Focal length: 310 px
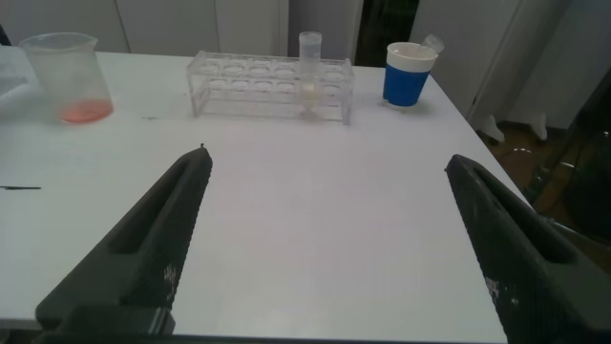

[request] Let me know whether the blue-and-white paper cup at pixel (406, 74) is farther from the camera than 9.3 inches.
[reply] yep
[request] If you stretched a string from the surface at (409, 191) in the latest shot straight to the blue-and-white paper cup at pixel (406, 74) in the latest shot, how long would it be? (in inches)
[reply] 8.2 inches
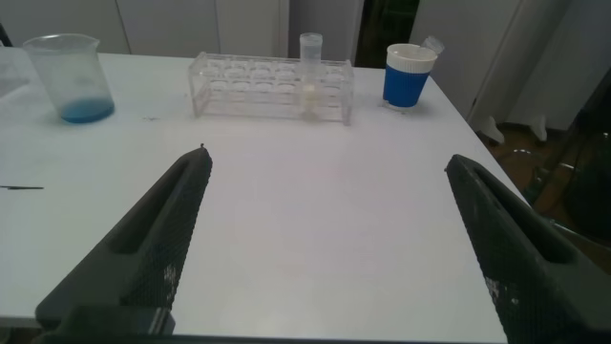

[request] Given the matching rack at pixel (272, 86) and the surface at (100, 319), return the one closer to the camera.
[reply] the surface at (100, 319)
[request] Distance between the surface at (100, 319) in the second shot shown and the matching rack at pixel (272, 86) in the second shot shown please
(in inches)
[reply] 17.2 inches
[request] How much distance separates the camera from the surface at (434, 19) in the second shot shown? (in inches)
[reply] 53.9 inches
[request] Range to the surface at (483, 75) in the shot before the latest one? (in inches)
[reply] 57.6 inches
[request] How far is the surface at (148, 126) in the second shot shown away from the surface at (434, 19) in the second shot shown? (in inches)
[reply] 54.2 inches
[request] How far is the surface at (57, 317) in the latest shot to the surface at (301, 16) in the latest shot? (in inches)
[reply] 52.0 inches
